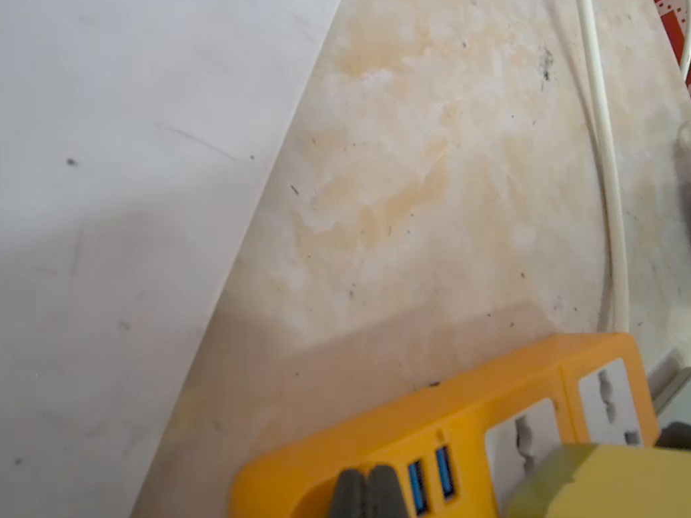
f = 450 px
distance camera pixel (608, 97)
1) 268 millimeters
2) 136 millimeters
1) 268 millimeters
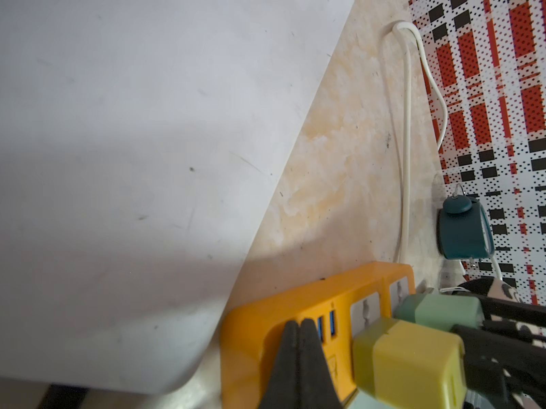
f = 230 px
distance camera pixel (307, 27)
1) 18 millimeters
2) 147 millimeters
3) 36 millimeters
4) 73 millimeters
2) 147 millimeters
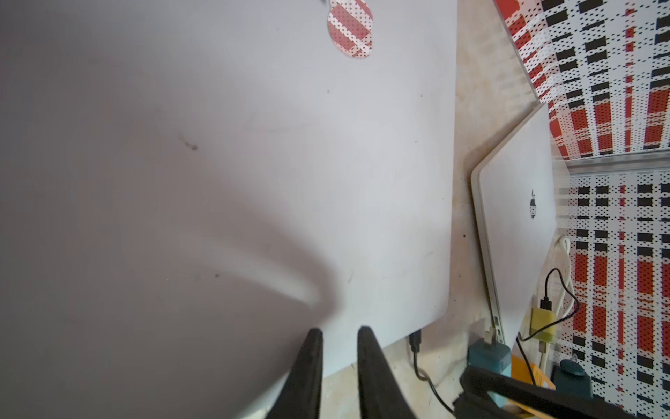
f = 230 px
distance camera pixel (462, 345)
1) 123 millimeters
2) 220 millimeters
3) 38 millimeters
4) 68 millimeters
2) 220 millimeters
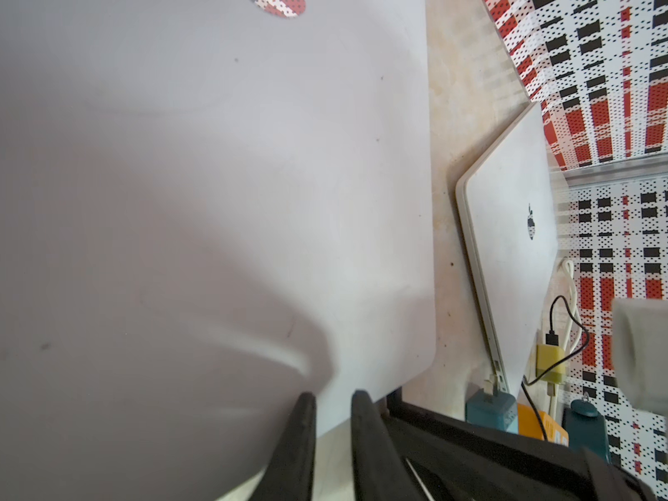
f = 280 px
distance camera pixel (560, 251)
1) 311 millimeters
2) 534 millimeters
2) 534 millimeters
